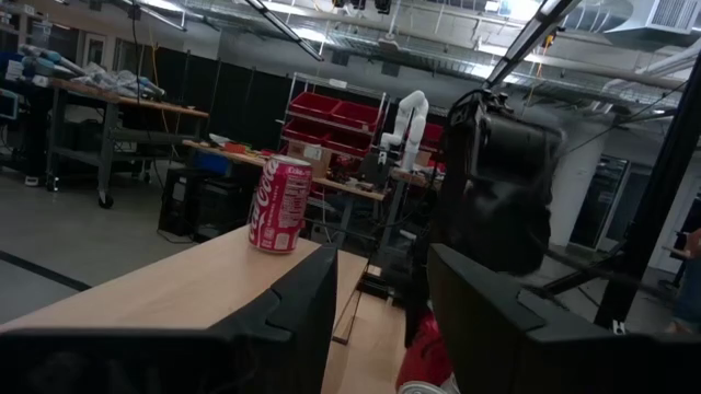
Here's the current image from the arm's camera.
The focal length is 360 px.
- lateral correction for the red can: Left 3.8 in.
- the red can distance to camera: 17.9 in.
